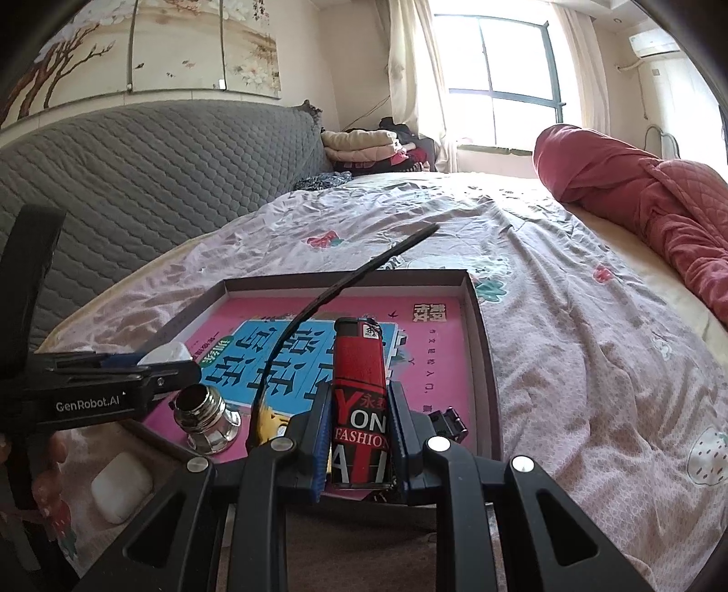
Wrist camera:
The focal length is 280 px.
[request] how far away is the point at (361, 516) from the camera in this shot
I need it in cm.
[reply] 10.0 centimetres from the camera.
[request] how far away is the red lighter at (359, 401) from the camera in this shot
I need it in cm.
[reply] 10.7 centimetres from the camera.
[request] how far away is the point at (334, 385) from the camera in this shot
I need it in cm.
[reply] 11.5 centimetres from the camera.
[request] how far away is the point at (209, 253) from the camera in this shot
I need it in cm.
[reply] 55.6 centimetres from the camera.
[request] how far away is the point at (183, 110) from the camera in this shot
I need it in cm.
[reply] 63.5 centimetres from the camera.
